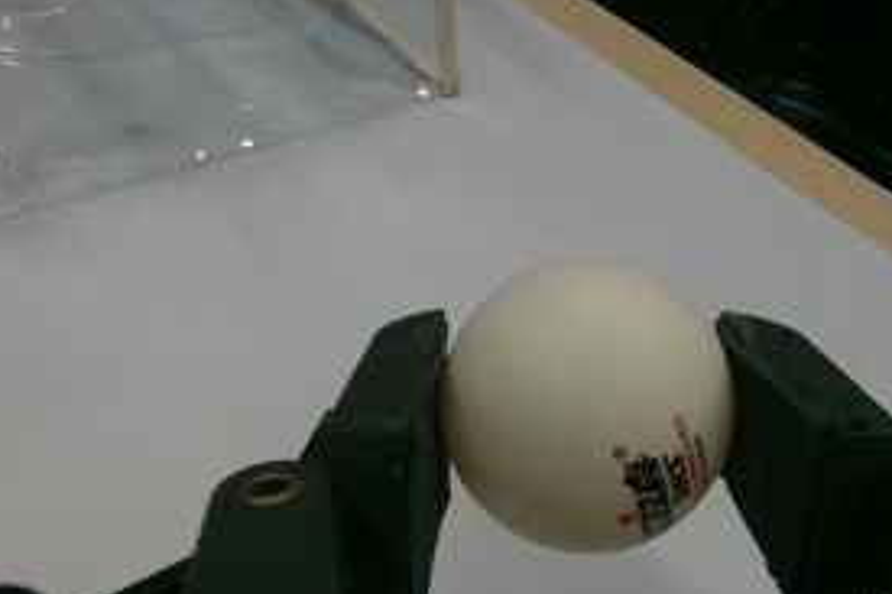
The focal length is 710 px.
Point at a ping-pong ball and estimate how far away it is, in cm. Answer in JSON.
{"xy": [585, 407], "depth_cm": 8.0}
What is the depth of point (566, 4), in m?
0.545
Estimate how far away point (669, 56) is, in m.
0.520
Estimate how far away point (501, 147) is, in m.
0.366
